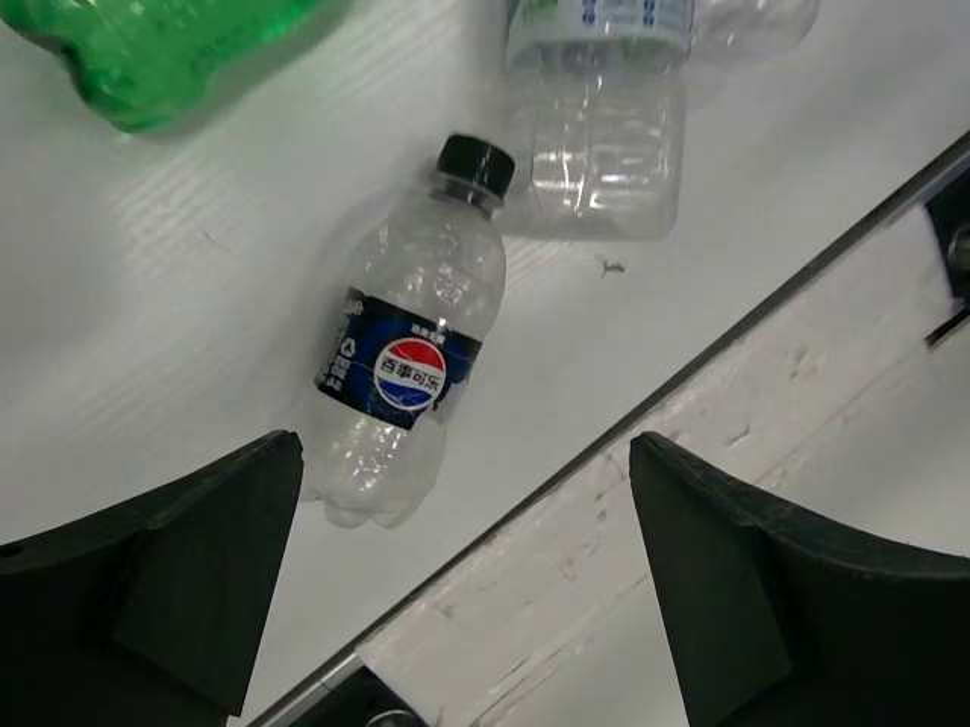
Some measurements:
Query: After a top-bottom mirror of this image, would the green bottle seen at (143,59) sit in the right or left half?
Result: left
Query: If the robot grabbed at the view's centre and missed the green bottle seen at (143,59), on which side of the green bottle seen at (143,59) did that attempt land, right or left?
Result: right
